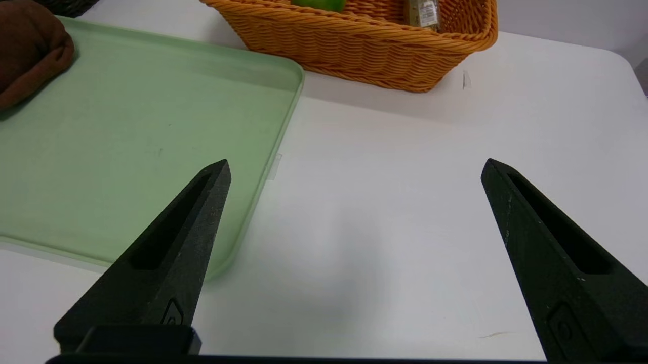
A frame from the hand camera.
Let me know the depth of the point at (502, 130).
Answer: 35.8 cm.
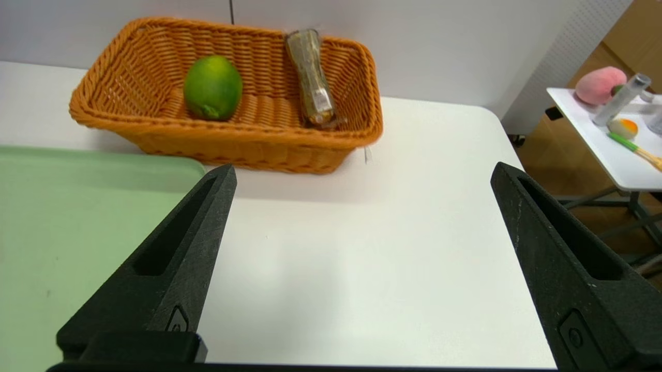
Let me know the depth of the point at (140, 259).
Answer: 8.1 cm.
